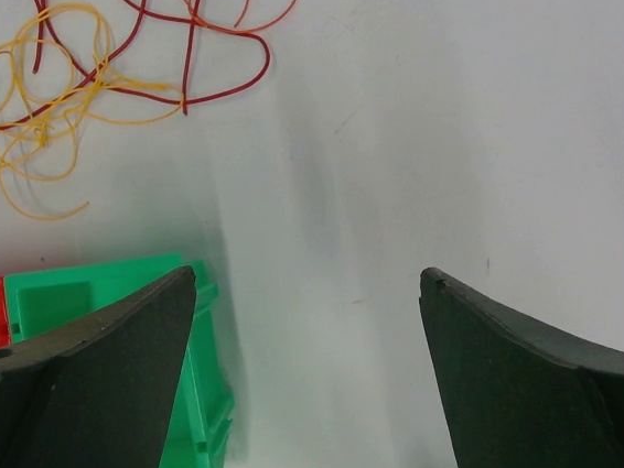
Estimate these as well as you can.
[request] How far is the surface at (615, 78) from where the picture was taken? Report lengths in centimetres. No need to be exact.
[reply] 32 cm
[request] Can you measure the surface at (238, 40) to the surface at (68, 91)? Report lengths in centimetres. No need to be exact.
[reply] 15 cm
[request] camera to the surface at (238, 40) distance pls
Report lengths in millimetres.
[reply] 343 mm
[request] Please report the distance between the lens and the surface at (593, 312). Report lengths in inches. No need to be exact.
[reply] 13 in
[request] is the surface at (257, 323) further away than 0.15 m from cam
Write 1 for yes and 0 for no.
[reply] 1
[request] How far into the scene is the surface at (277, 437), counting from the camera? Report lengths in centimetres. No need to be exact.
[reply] 34 cm
